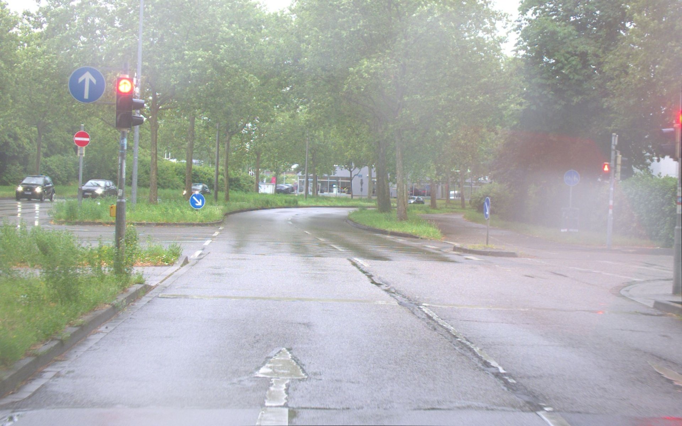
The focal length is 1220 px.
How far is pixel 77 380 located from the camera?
894cm

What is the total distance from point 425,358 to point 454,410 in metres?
2.60

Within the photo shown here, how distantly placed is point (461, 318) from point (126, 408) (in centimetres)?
768

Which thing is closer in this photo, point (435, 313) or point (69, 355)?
point (69, 355)

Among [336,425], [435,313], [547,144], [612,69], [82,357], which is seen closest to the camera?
[336,425]

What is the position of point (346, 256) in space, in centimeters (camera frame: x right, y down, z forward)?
(17, 106, 2705)

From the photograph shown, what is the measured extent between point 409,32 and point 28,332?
1823 inches

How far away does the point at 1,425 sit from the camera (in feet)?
27.6

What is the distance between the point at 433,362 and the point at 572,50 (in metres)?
45.7

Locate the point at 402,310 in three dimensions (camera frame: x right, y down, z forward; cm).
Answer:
(82, 131, 1579)

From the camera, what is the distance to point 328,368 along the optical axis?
10.3 metres

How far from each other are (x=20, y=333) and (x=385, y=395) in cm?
355

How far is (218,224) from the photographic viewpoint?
4410 cm

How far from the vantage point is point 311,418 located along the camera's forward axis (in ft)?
26.3

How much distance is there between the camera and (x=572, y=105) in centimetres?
5384

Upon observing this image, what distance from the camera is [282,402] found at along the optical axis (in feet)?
28.5

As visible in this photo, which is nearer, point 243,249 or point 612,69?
point 243,249

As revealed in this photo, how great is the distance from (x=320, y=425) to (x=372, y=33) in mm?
43738

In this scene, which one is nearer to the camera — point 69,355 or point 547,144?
point 69,355

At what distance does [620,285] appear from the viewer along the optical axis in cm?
2278

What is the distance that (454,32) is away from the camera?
49935 mm

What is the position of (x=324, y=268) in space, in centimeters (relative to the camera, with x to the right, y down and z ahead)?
(-28, 113, 2317)

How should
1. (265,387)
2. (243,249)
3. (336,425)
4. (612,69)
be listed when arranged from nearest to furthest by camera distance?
(336,425) < (265,387) < (243,249) < (612,69)
